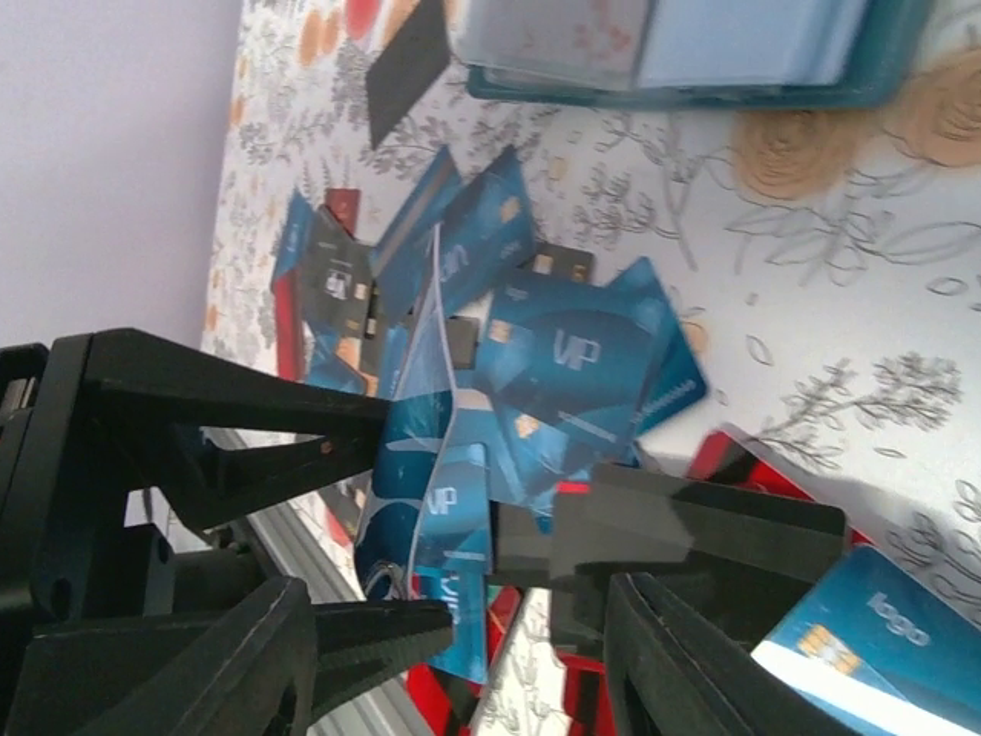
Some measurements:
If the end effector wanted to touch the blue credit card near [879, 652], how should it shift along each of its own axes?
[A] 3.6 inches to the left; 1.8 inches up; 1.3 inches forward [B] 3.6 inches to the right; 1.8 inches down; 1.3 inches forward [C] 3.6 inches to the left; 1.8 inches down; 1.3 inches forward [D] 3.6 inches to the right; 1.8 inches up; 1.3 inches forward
[B]
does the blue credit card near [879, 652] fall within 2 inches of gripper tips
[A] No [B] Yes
[A]
